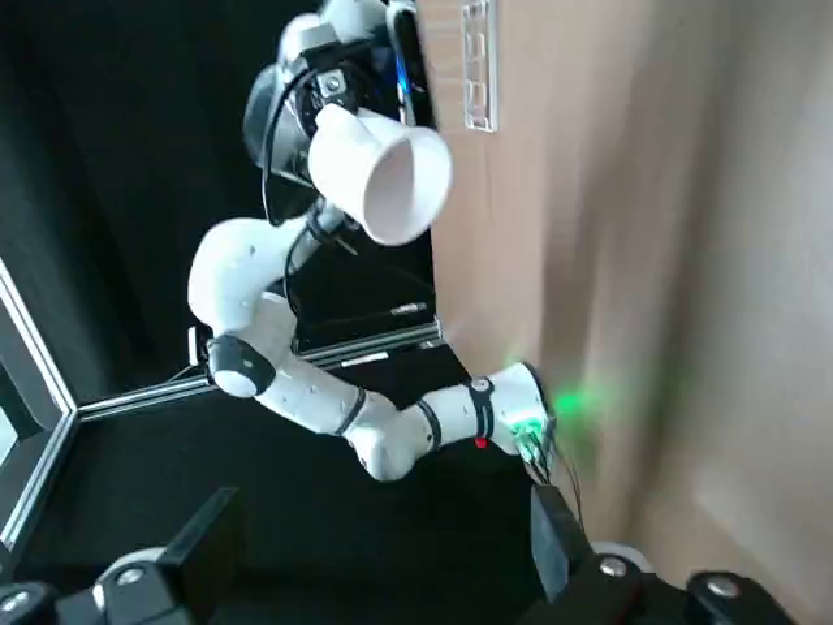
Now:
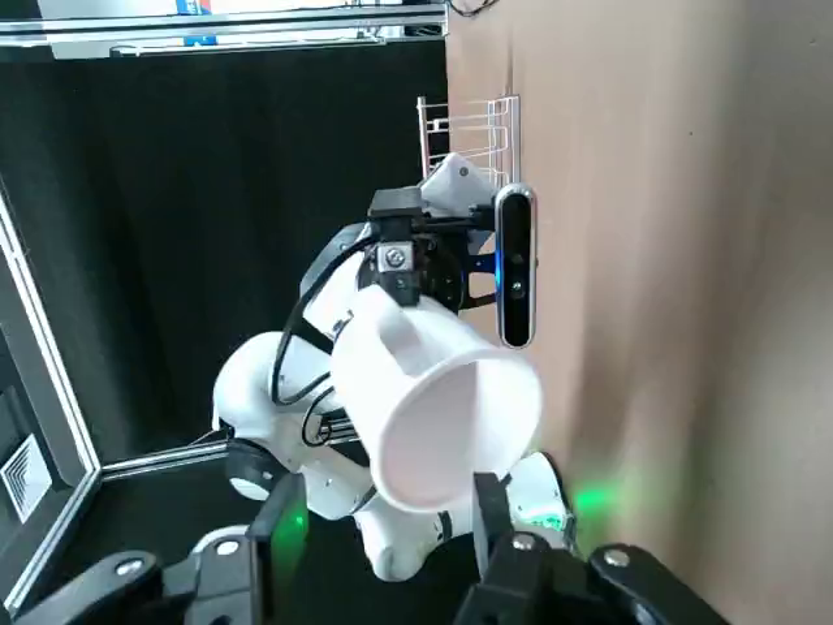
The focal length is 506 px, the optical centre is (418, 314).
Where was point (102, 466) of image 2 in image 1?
[78, 407]
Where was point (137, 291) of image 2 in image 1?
[96, 225]
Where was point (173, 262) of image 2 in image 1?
[133, 193]
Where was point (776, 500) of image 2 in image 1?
[748, 372]
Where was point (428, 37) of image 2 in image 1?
out of view
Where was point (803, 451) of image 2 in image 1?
[775, 323]
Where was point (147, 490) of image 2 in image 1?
[129, 427]
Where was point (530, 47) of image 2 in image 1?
out of view
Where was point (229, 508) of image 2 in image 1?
[213, 432]
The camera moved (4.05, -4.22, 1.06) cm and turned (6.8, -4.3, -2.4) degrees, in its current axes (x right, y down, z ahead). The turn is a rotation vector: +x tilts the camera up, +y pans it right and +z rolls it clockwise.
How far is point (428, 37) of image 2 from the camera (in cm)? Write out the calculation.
In image 1: out of view, so can't triangulate
Estimated depth ≈ 134.1 cm
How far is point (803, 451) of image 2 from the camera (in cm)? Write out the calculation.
In image 1: (775, 323)
Lens distortion: small
With the camera's turn undone = (775, 323) rotated by (-6.8, 4.3, 2.4) degrees = (838, 403)
Parallax in y = 403 − 451 = -48 px
Pixels from centre = 403 − 314 = 89 px
Depth = (focal length × move down − pixels from centre × move ahead) ÷ parallax = (506 × (-4.22) − 89 × 1.06) ÷ (-48) = (-2135.32 − 94.34) ÷ (-48) = -2229.66 ÷ (-48) = 46.5 cm
